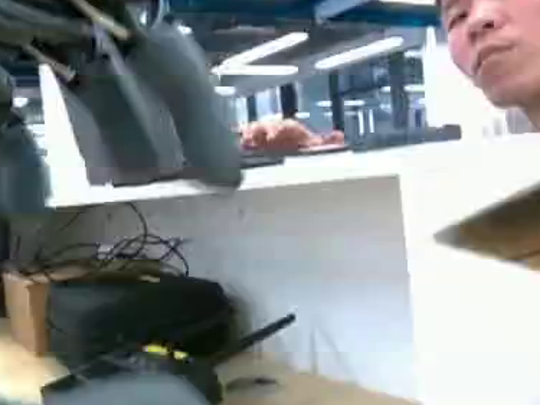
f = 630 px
Operator: Estimate the camera's range to the spot at pixel (157, 333). I need it in inches. Number only.
Robot: 30.1
Operator: Find the depth of the spot at pixel (435, 185). I need it in inches. Number only.
Robot: 15.5
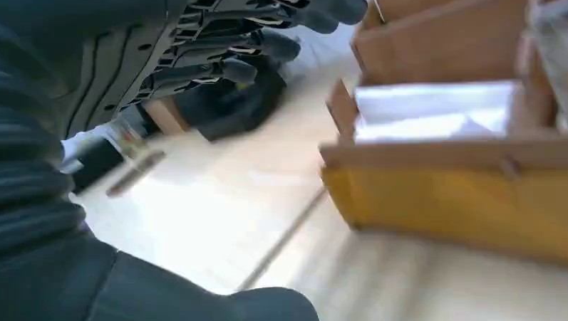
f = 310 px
Operator: Estimate the camera's range to the spot at pixel (417, 284). I need it in inches. Number only.
Robot: 6.2
Operator: Find the depth of the spot at pixel (298, 251). I need it in inches. Number only.
Robot: 8.9
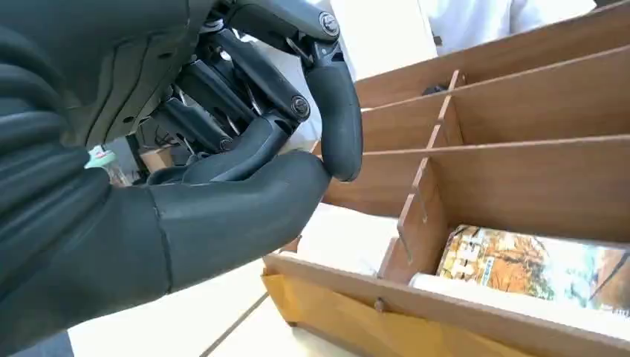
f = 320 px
Operator: Estimate the camera's range to the spot at pixel (460, 314). I need it in inches. Number only.
Robot: 4.9
Operator: Find the depth of the spot at pixel (234, 297). I need it in inches. Number only.
Robot: 12.2
